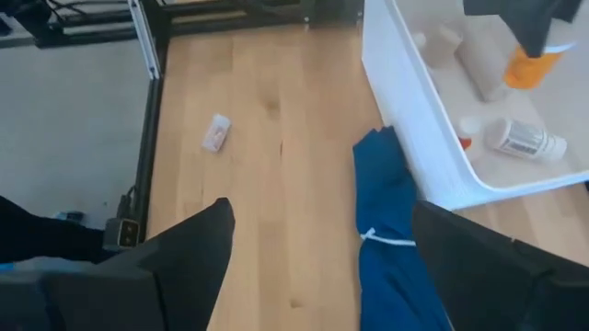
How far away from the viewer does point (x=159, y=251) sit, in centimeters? 6.4 centimeters, roughly.
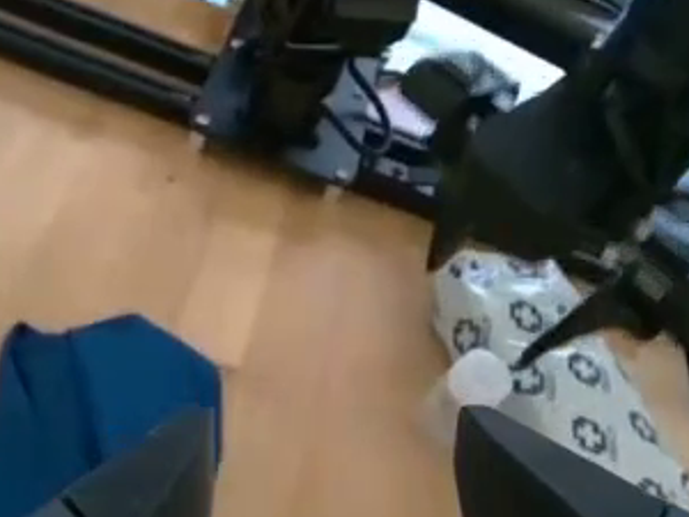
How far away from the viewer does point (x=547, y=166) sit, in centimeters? 29.9 centimeters, roughly.
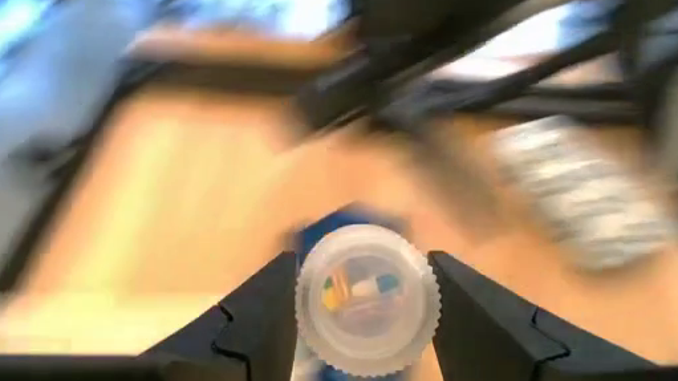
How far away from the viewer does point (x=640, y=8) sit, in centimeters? 16.7 centimeters, roughly.
